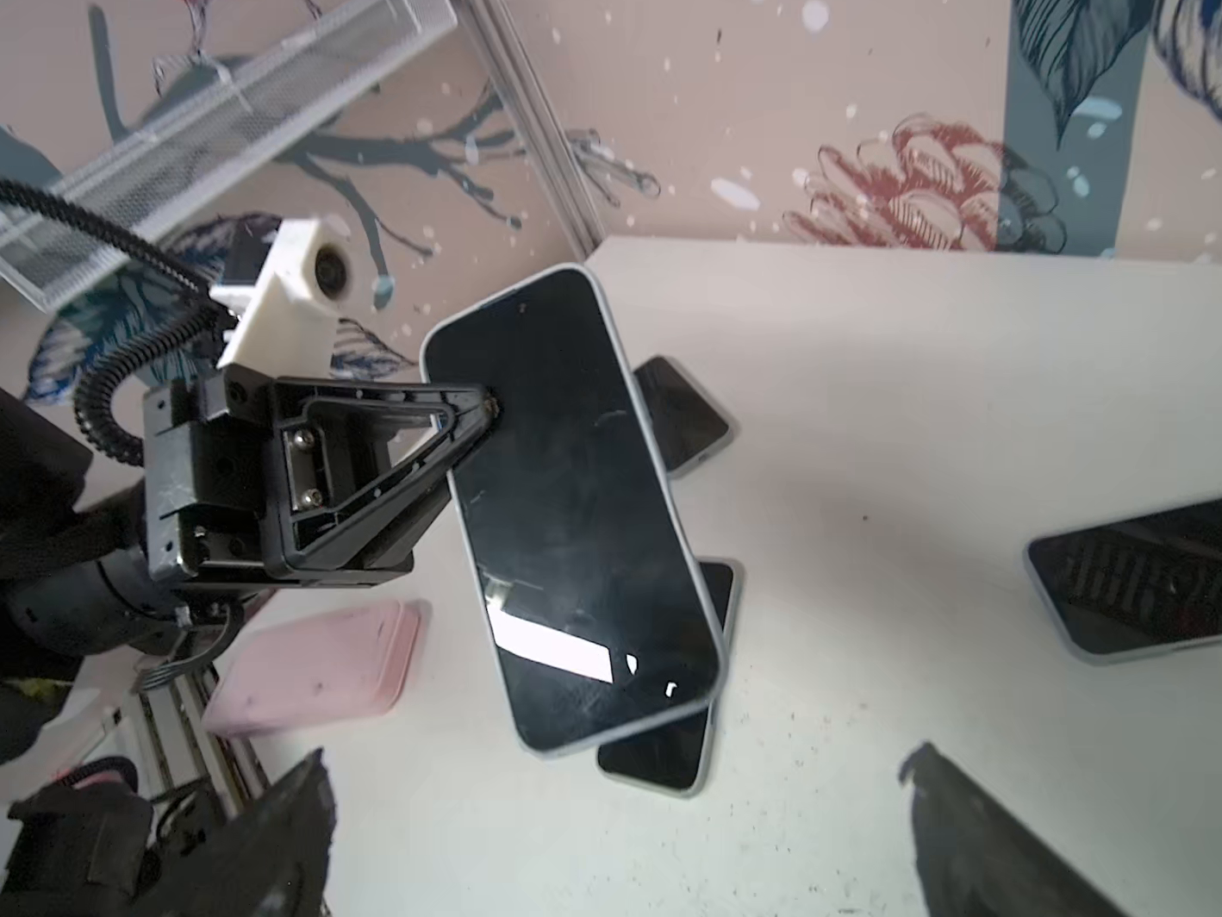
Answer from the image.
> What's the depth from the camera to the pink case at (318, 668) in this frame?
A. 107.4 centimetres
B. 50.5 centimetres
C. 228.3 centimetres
B.
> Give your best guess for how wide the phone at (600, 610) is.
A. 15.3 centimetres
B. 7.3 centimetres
B.
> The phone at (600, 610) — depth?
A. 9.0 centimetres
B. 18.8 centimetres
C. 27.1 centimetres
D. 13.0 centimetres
B.
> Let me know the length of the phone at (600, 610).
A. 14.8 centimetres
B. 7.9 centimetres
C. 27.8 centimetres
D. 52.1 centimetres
A.
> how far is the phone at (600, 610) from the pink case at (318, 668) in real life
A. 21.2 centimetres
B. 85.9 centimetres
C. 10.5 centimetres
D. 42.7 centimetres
D.
